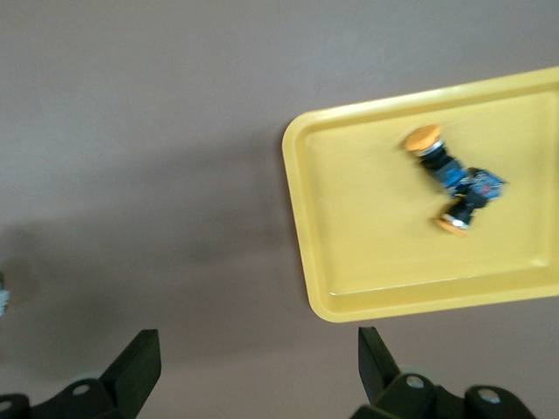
Point (384, 171) has a depth from the camera of 0.398 metres.
In camera coordinates, point (68, 138) has a depth of 0.403 metres.
Comparing point (138, 261) with point (436, 15), the object at greater depth is point (138, 261).
